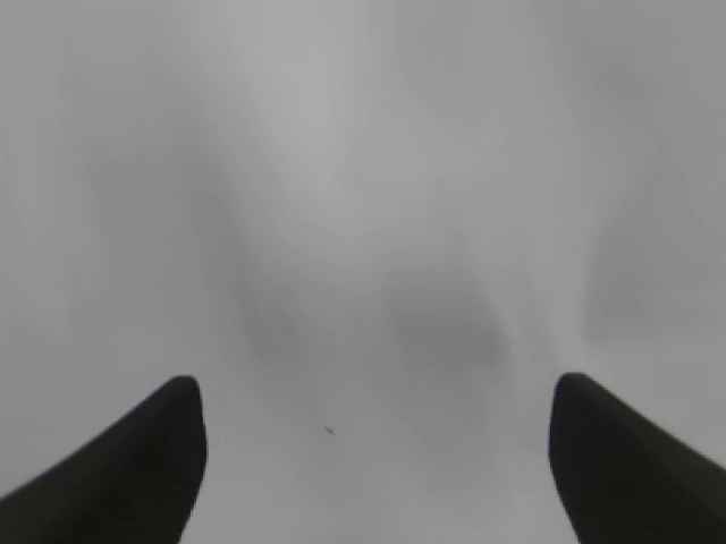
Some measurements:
Prompt: i need the depth for the surface at (458,363)
Tell me briefly.
Response: The surface at (458,363) sits 13.8 cm from the camera.

Prompt: Need the farther of the surface at (34,19) and the surface at (518,82) from the camera. Use a full sentence.
Response: Depth comparison of the surface at (34,19) and the surface at (518,82): the farther is the surface at (34,19).

Prompt: How much distance separates the camera from the surface at (686,186)? Use a full sentence.
Response: Relative to the camera, the surface at (686,186) sits at a depth of 11.5 cm.

Prompt: From the camera, how far is the surface at (99,375)? Use a full sentence.
Response: The surface at (99,375) lies at roughly 18.9 cm from the camera.

